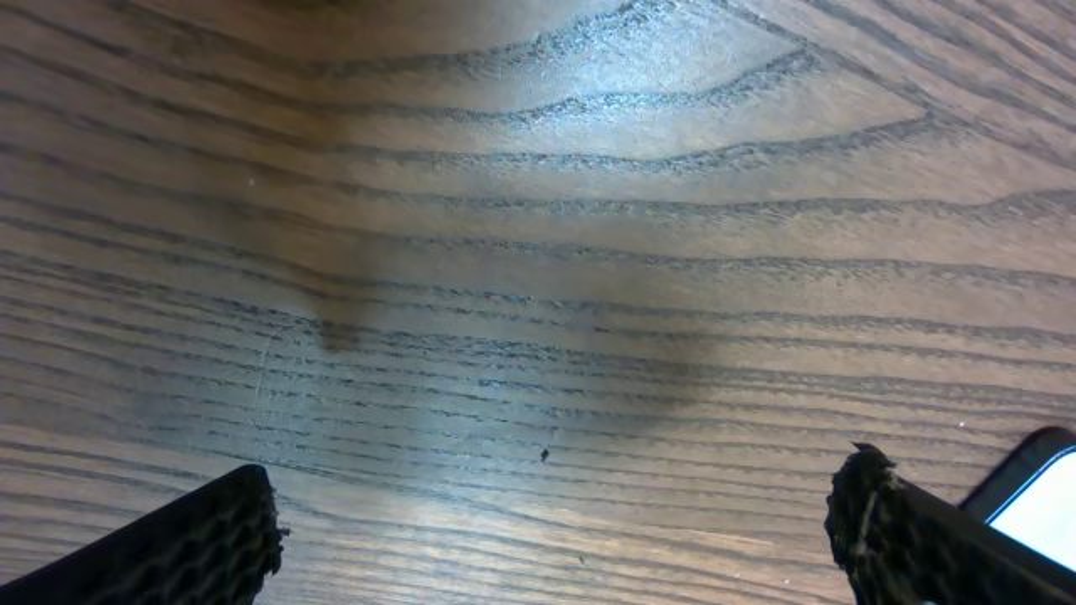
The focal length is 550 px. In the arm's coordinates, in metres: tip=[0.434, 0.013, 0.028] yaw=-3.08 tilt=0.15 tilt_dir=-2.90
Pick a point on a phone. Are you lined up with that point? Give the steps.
Phone: at (1021, 501)
Where the gripper would land: (514, 389)
Error right in the picture ~ 0.148 m
Error up in the picture ~ -0.047 m
Picture right, in the arm's axes = (cos(yaw), sin(yaw)) = (cos(-3.08), sin(-3.08)) = (-0.998, -0.062)
Picture up, in the arm's axes = (-sin(yaw), cos(yaw)) = (0.062, -0.998)
Move = error right * picture right + error up * picture up = 0.148 * (-0.998, -0.062) + (-0.047) * (0.062, -0.998) = (-0.151, 0.038) m
Target = tip + move = (0.434, 0.013) + (-0.151, 0.038) = (0.283, 0.051) m
Length of the move = sqrt((-0.151)**2 + 0.038**2) = 0.156 m
Lined up (within 0.02 m)? 0.156 >= 0.02, so no
